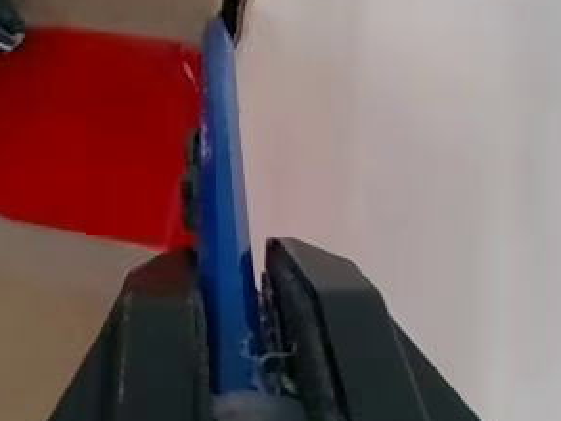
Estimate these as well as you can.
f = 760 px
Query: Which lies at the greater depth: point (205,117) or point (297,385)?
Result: point (205,117)
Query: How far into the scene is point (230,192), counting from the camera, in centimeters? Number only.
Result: 9.8
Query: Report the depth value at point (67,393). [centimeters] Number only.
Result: 6.5
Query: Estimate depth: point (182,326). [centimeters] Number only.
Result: 7.0
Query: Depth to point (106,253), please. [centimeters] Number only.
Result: 13.6
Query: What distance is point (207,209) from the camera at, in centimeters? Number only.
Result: 9.6
